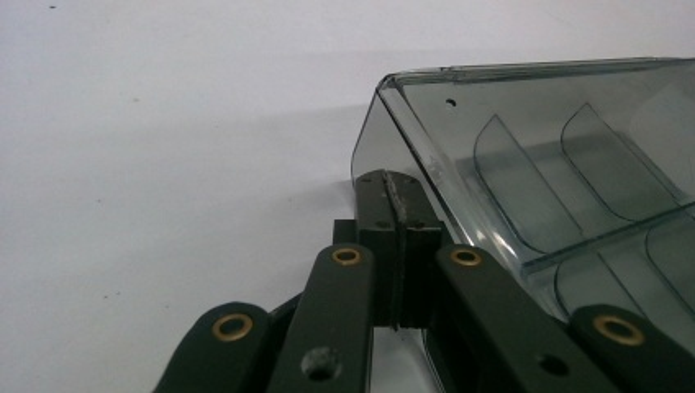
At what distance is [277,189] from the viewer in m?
0.136

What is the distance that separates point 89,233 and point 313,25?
0.502 feet

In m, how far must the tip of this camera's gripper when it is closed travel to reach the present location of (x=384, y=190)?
0.014

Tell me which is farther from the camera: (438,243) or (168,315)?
(168,315)

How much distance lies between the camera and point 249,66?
0.169m

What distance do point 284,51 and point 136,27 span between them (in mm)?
69

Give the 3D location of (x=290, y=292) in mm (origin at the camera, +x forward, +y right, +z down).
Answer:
(116, -18, 31)

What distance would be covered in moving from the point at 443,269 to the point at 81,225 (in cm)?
11.1

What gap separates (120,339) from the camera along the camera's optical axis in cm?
9.7

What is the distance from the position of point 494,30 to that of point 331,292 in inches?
9.89

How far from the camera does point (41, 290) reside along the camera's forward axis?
0.099 meters

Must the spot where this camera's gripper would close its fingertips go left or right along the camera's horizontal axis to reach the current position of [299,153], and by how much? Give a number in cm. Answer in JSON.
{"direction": "left", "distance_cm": 3.0}

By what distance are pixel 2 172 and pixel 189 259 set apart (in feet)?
0.219

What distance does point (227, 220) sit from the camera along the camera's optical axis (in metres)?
0.124

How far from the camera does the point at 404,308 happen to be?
81 millimetres

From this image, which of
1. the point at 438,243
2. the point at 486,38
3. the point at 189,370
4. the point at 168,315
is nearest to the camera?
the point at 189,370

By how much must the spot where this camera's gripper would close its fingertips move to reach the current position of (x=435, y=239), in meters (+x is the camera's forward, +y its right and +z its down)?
(-0.032, 0.010, 0.008)

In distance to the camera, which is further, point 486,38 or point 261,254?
point 486,38

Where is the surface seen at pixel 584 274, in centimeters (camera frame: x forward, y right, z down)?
(15.2, 10.2, 3.3)

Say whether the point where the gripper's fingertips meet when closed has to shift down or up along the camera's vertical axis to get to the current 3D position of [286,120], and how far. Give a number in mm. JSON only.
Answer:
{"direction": "up", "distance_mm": 35}

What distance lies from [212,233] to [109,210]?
1.33 inches

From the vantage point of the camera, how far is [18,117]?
0.126m

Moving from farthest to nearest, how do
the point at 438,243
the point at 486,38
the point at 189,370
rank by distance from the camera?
the point at 486,38, the point at 438,243, the point at 189,370

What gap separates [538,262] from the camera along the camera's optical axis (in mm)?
148

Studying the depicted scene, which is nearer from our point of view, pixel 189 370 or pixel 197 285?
pixel 189 370

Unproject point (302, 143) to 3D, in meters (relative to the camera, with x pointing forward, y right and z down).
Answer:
(0.151, -0.019, -0.023)

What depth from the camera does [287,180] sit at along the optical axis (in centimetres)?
13.9
